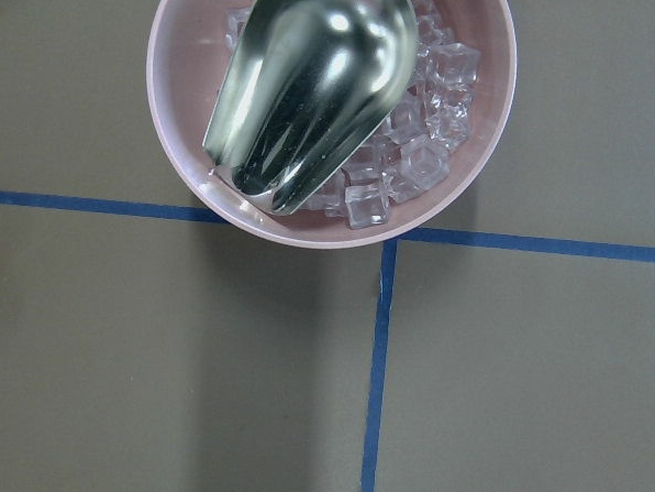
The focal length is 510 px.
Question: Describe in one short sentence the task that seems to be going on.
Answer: Clear ice-like cubes seem to be getting scooped from a container.

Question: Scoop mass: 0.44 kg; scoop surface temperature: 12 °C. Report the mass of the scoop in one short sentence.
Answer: The scoop has a mass of 0.44 kg.

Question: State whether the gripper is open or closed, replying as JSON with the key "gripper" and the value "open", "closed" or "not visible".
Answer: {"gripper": "not visible"}

Question: Given the point at (x=475, y=479) and the metal scoop at (x=310, y=85), return the one farther from the camera. Use a full sentence.
Answer: Seen from the camera, of the point at (x=475, y=479) and the metal scoop at (x=310, y=85) the further one is the point at (x=475, y=479).

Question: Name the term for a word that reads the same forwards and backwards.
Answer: A palindrome.

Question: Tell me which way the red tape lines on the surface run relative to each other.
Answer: The tape is blue, not red; the lines run roughly perpendicular.

